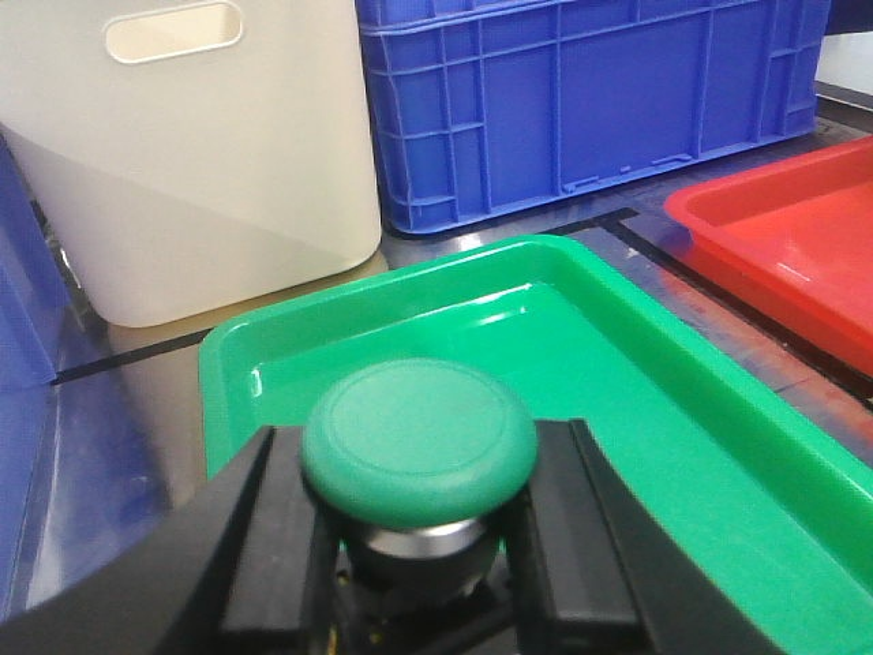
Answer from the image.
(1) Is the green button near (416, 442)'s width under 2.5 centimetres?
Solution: no
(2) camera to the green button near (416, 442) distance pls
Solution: 4.2 inches
